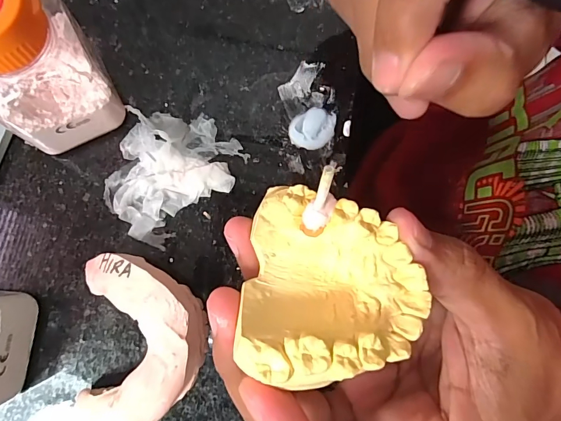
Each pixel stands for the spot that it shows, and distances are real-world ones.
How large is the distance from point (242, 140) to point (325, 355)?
0.347ft

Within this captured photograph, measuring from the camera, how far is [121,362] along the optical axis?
0.152 m

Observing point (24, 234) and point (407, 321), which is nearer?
point (407, 321)

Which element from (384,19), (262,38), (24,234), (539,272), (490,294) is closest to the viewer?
(384,19)

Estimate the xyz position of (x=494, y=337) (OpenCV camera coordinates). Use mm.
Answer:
(69, 41, 131)

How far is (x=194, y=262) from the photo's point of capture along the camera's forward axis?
0.161 meters

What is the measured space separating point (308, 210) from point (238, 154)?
0.065m

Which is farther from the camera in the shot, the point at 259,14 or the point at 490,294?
the point at 259,14

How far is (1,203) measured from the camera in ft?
0.511

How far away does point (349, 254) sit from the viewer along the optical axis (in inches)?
4.75

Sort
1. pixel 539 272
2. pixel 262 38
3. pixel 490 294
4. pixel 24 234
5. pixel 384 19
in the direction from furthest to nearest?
pixel 539 272 > pixel 262 38 > pixel 24 234 > pixel 490 294 > pixel 384 19

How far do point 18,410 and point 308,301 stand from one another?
12.5cm

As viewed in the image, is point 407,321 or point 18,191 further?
point 18,191

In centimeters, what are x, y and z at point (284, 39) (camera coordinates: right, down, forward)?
(0.2, -8.6, 18.4)

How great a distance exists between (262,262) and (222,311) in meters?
0.020

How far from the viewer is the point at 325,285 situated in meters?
0.123

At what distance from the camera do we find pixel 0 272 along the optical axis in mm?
150

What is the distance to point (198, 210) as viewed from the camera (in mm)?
165

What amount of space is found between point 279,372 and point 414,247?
0.053 meters

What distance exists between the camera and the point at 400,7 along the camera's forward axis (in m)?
0.091

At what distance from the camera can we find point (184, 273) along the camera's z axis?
0.522 ft

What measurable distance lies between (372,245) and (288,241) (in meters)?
0.026

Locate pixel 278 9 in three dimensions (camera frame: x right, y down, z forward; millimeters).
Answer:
(-1, -103, 186)
